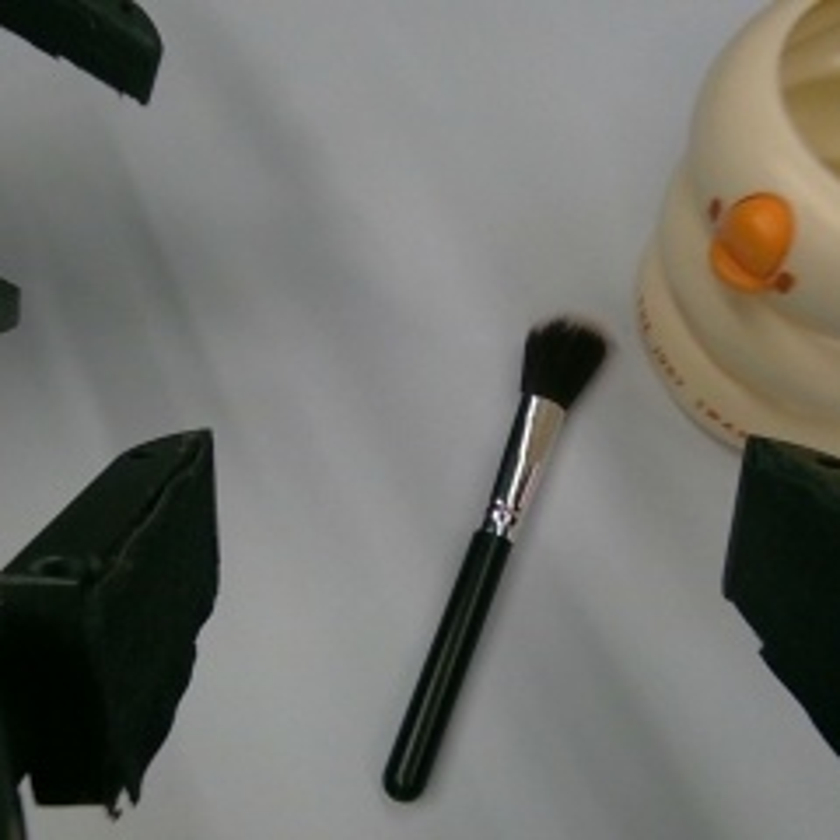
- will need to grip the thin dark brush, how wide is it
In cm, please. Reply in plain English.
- The thin dark brush has a width of 2.3 centimetres.
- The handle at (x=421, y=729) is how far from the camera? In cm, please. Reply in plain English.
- Along the camera's viewing axis, the handle at (x=421, y=729) is 19.9 centimetres out.
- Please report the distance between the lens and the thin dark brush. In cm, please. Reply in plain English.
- The camera sees the thin dark brush at a depth of 24.3 centimetres.
